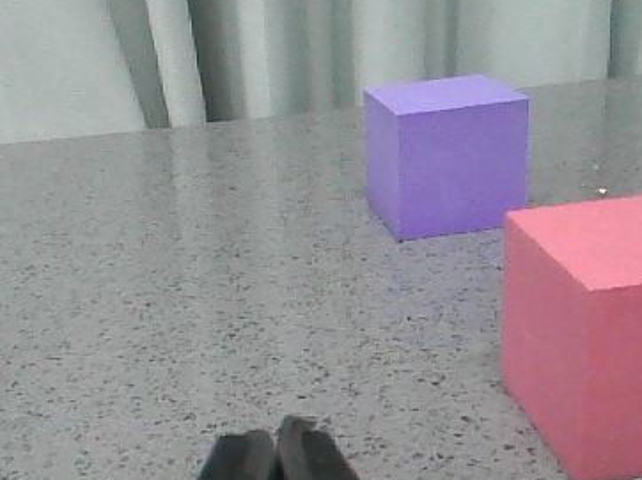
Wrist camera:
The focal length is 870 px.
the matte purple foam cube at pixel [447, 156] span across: 3.2in
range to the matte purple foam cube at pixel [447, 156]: 15.2in
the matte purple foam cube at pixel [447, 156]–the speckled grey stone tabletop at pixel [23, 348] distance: 7.8in
